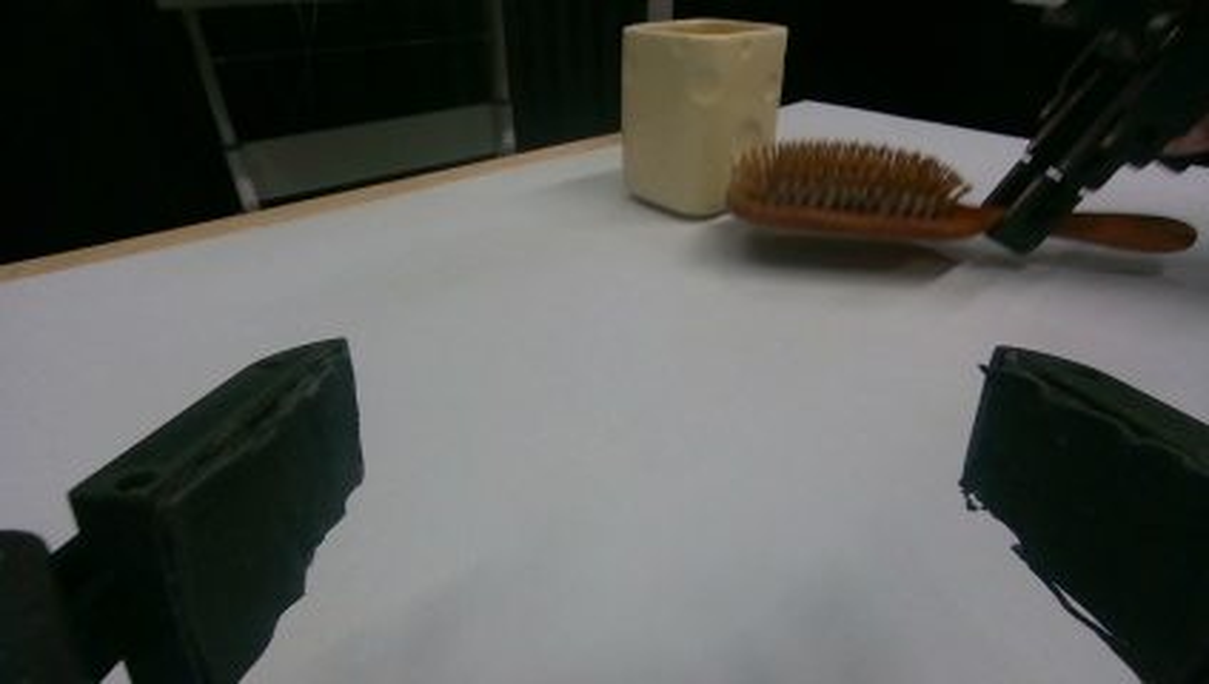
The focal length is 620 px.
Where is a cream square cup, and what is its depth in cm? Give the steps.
Position in the image: (702, 112)
Edges: (623, 118), (777, 118)
Span in pixels = 777 − 623 = 154 px
True span ≈ 10.0 cm
Distance from the camera = focal length × true span ÷ span in pixels = 620 × 10.0 ÷ 154 = 40.3 cm
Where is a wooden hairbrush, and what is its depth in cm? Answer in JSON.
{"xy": [856, 189], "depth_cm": 32.8}
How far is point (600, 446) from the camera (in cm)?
22.4
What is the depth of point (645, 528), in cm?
19.2
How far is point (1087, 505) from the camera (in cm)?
7.3
